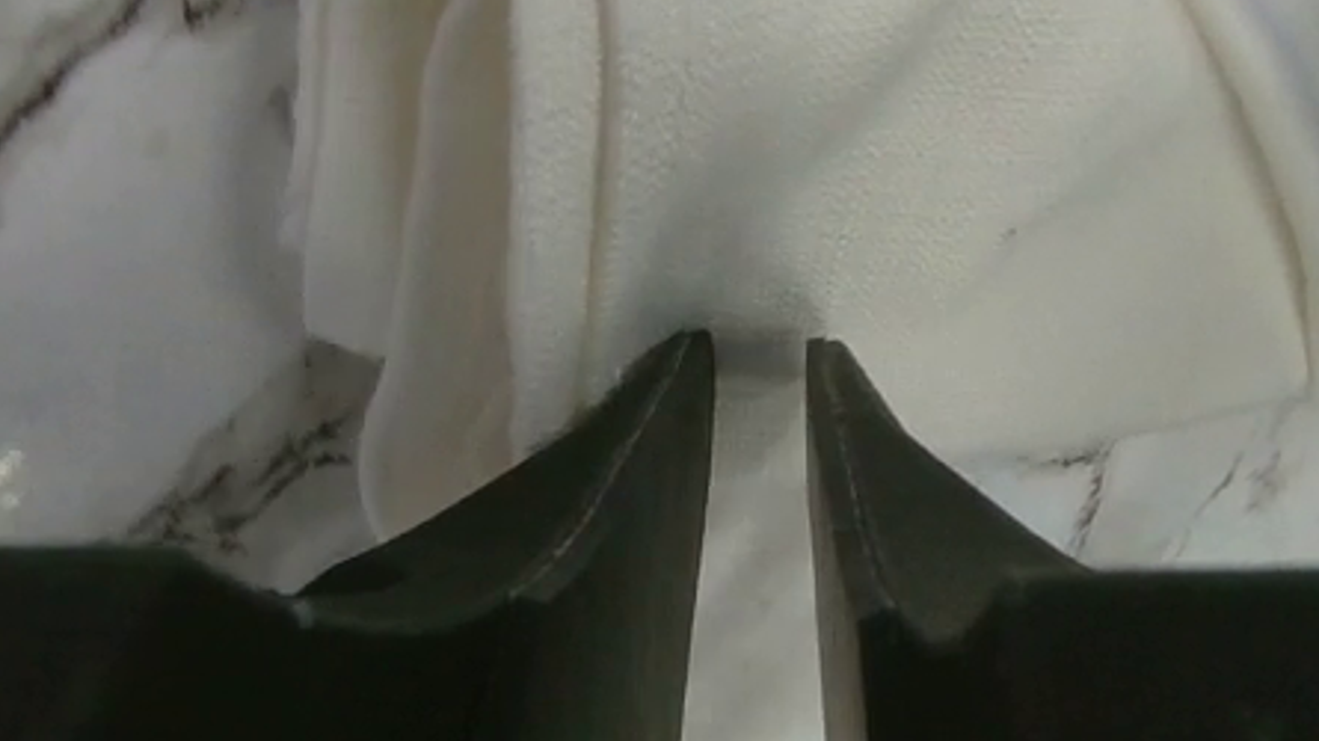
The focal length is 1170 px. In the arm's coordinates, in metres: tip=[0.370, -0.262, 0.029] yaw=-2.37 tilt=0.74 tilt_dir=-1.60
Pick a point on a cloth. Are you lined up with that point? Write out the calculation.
Cloth: at (1112, 155)
Going straight down, the gripper lands at: (737, 361)
Error right in the image ≈ 0.053 m
Error up in the image ≈ 0.021 m
Image right, in the arm's axes = (cos(yaw), sin(yaw)) = (cos(-2.37), sin(-2.37)) = (-0.717, -0.697)
Image up, in the arm's axes = (-sin(yaw), cos(yaw)) = (0.697, -0.717)
Move = error right × image right + error up × image up = 0.053 × (-0.717, -0.697) + 0.021 × (0.697, -0.717) = (-0.023, -0.052) m
New position = tip + move = (0.370, -0.262) + (-0.023, -0.052) = (0.347, -0.314) m
Distance to move = √((-0.023)² + (-0.052)²) = 0.057 m
Lined up (within 0.02 m)? 0.057 ≥ 0.02, so no
